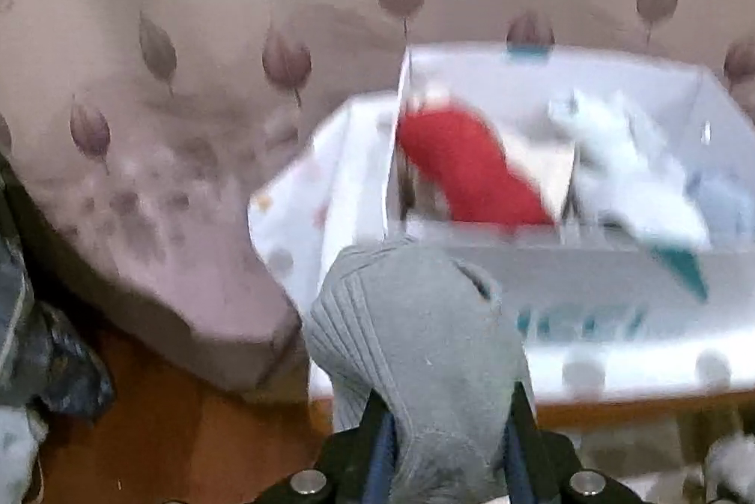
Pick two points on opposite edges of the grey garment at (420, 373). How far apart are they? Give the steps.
Physical size ≈ 5.3 cm
Edges: (333, 402), (521, 340)
Size in the image = sqrt((521 - 333)^2 + (402 - 340)^2) = 198 px
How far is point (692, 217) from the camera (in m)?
0.31
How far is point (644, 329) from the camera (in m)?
0.31
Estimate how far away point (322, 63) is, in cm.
51.2
